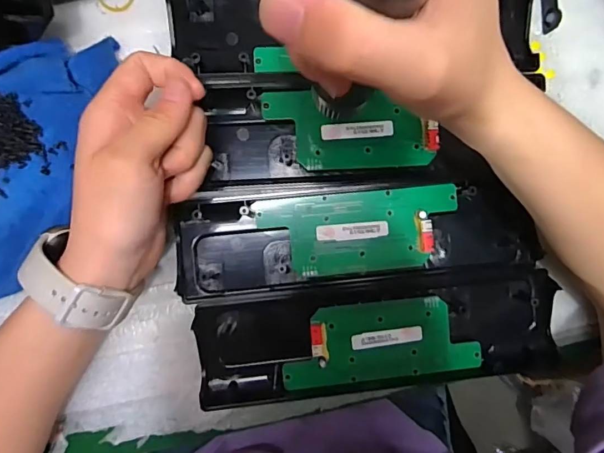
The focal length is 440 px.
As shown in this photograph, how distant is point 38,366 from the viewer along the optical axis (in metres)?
0.242

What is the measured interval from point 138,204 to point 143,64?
82 mm

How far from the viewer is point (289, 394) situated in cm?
30.3

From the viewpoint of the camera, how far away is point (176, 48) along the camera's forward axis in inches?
11.96

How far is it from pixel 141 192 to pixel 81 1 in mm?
178

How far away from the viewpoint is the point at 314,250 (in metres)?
0.302

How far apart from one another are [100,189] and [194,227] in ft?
0.300

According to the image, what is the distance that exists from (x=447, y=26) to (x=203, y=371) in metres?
0.258

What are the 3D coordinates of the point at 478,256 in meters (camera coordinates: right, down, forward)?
(0.126, 0.021, 0.308)

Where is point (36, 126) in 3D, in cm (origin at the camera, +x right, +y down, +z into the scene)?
(-17.5, -6.6, 30.7)

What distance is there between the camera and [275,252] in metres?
0.312

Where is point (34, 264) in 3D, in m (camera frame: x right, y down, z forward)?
(-0.136, 0.019, 0.237)

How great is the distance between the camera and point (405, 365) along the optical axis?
0.304 metres

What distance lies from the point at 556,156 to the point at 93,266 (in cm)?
23.0

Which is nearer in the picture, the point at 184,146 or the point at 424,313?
the point at 184,146

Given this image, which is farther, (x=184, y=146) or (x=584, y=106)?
(x=584, y=106)

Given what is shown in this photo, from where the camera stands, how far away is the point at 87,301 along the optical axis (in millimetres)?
231

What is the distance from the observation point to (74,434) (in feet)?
1.044

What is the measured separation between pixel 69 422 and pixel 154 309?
0.320ft

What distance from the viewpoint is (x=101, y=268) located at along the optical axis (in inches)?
9.04

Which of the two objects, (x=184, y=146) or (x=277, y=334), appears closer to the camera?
(x=184, y=146)
